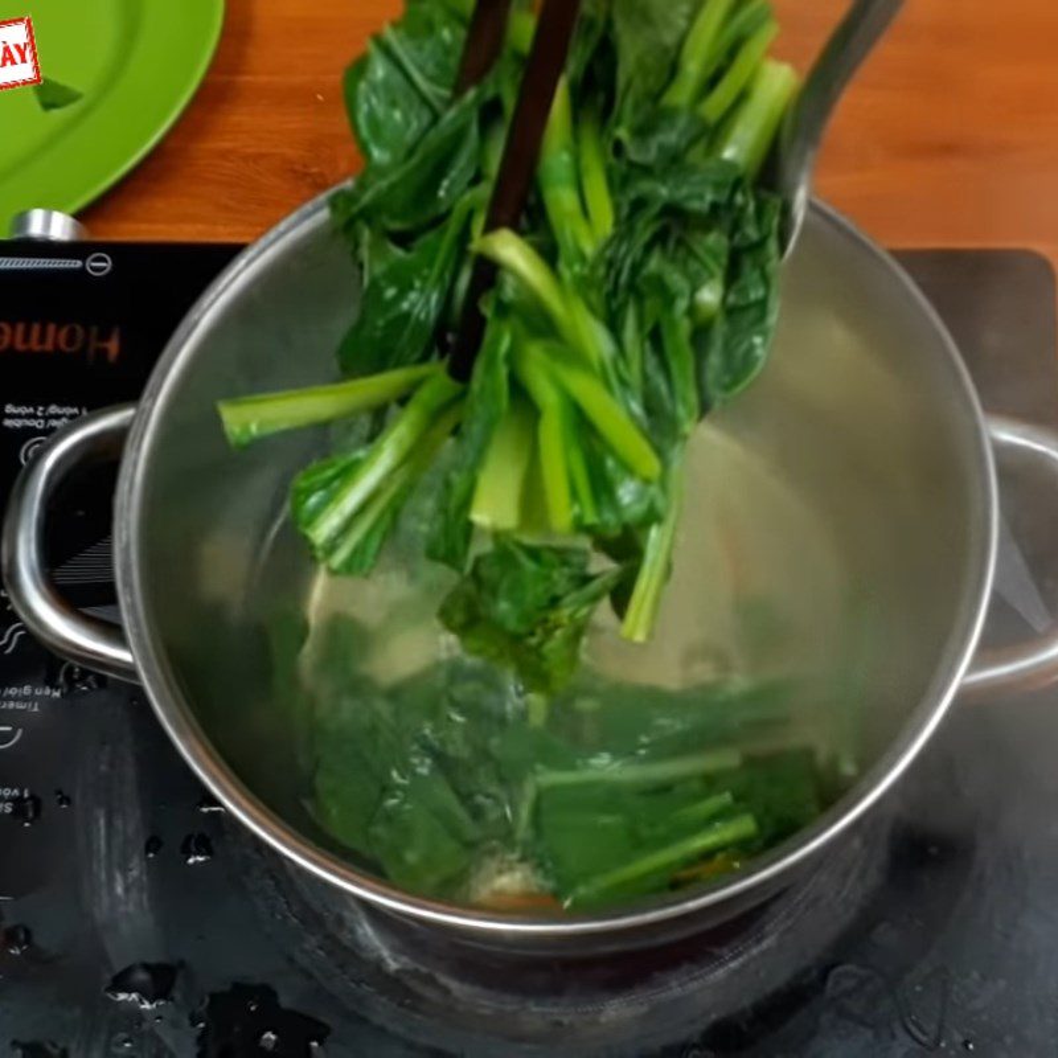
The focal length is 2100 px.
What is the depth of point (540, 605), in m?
0.569
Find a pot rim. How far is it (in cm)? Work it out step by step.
Position in the image: (466, 917)
Edges: (128, 626), (955, 692)
Apparent size = √((955 - 128)² + (692 - 626)²) = 830 px
Actual size ≈ 22.5 cm
Distance = focal length × actual size / apparent size = 2100 × 22.5 / 830 = 56.9 cm
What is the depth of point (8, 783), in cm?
66.5
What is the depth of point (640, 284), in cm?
56.3
